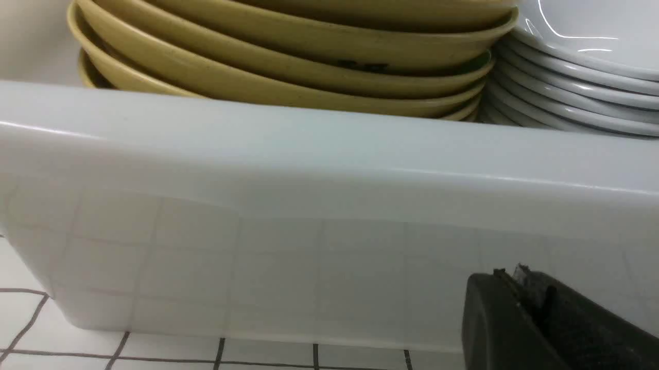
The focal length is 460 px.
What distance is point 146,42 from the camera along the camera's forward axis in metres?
0.161

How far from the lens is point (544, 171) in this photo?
12.6 cm

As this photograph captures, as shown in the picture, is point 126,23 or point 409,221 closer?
point 409,221

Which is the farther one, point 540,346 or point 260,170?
point 260,170

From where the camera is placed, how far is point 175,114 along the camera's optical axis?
132 millimetres

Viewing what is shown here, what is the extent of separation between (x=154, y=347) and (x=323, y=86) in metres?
0.144

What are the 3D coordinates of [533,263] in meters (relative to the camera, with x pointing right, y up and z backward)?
(0.063, -0.023, -0.147)

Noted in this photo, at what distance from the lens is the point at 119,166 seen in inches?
4.84

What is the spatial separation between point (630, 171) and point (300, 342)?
147 millimetres

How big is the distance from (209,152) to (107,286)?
0.091m

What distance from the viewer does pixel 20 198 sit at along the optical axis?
140 mm

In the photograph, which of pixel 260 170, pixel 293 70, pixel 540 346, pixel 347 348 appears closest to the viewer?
pixel 540 346

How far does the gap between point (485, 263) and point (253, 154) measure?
82mm

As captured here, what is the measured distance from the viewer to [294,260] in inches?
6.19

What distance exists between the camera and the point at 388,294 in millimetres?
170

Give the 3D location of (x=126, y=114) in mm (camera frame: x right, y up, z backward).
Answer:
(-57, 21, -130)

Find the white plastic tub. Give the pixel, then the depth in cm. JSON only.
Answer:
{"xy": [309, 206], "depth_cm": 12.8}

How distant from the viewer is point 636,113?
19.8 centimetres
